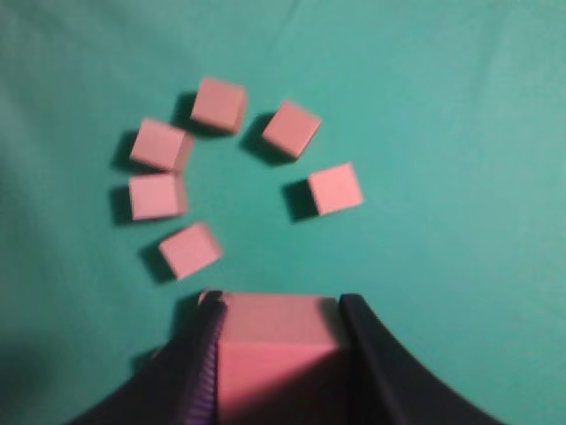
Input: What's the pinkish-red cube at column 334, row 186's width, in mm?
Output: 32 mm
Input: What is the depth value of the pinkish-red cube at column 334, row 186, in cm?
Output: 30 cm
